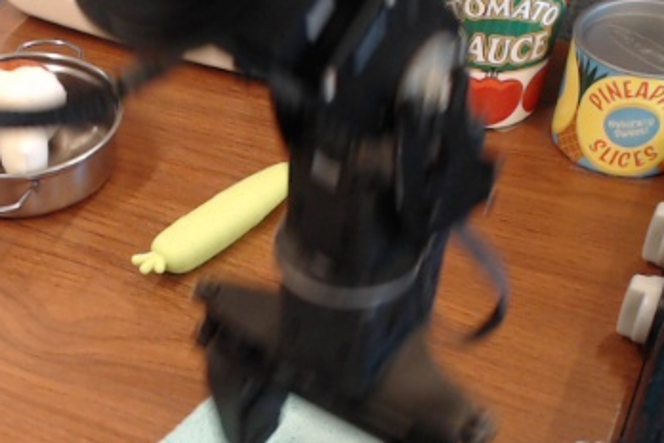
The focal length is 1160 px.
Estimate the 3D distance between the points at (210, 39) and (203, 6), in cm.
0.6
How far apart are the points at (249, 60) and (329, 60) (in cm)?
2.0
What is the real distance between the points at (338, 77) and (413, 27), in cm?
2.2
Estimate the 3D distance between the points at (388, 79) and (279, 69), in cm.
2.8
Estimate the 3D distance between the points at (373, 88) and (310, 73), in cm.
1.7
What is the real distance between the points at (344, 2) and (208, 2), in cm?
5.0
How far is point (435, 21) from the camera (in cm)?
24.8
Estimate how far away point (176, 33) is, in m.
0.198
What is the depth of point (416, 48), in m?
0.247
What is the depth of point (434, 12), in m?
0.246
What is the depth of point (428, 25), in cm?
24.6
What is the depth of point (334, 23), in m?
0.233
